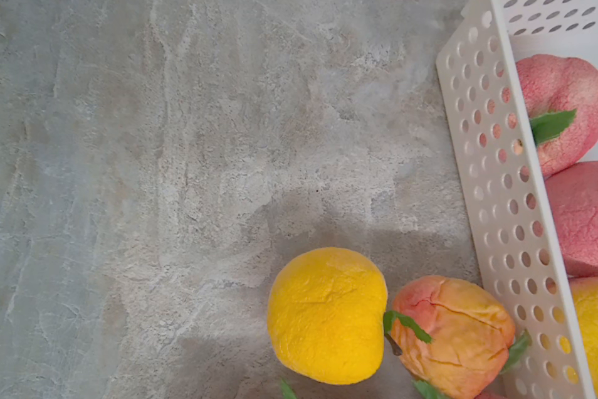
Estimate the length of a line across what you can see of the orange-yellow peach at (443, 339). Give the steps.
True size ≈ 5.9 cm
Edges: (420, 378), (477, 285)
Size in the image = √((477 - 420)² + (378 - 285)²) = 109 px
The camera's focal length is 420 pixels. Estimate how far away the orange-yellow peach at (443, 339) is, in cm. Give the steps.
Depth = focal length × true size / size in the image = 420 × 5.9 / 109 = 22.7 cm
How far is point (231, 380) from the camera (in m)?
0.256
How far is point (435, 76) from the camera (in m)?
0.310
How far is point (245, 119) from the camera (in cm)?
28.2
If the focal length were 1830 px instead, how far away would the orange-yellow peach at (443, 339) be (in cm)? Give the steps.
Depth = focal length × true size / size in the image = 1830 × 5.9 / 109 = 99.1 cm
